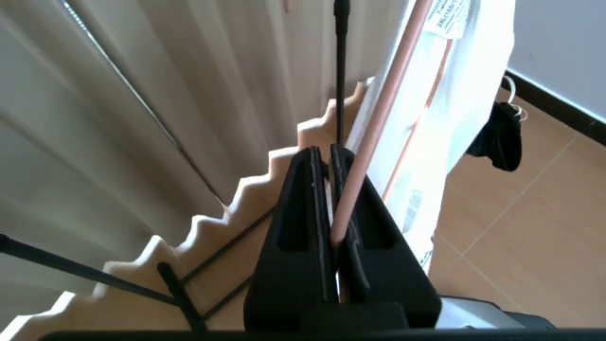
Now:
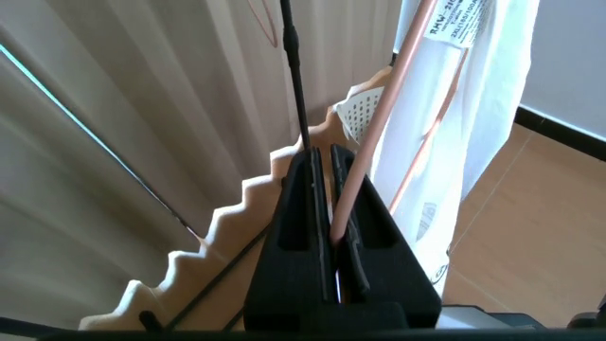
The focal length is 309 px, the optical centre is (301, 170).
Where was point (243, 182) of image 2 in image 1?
[270, 153]
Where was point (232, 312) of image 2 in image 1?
[244, 275]
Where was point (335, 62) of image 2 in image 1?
[377, 37]
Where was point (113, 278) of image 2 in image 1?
[136, 231]
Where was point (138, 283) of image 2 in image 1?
[160, 239]
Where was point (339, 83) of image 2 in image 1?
[373, 59]
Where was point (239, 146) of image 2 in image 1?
[269, 114]
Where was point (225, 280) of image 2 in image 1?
[242, 245]
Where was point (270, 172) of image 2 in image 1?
[297, 144]
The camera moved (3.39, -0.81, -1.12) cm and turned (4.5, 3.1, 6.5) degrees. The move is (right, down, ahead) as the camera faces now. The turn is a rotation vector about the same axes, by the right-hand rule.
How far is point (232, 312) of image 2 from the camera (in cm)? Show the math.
Same point in image 1: (244, 275)
Lens distortion: small
With the camera's turn undone = (244, 275) rotated by (-4.5, -3.1, -6.5) degrees = (239, 311)
Shift in x = 239 - 232 = 7 px, too small to triangulate
Depth by eye ≈ 108.3 cm
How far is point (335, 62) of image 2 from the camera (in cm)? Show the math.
Same point in image 1: (377, 37)
Lens distortion: small
With the camera's turn undone = (377, 37) rotated by (-4.5, -3.1, -6.5) degrees = (344, 60)
Shift in x = 344 - 335 = 9 px, too small to triangulate
Depth by eye ≈ 124.9 cm
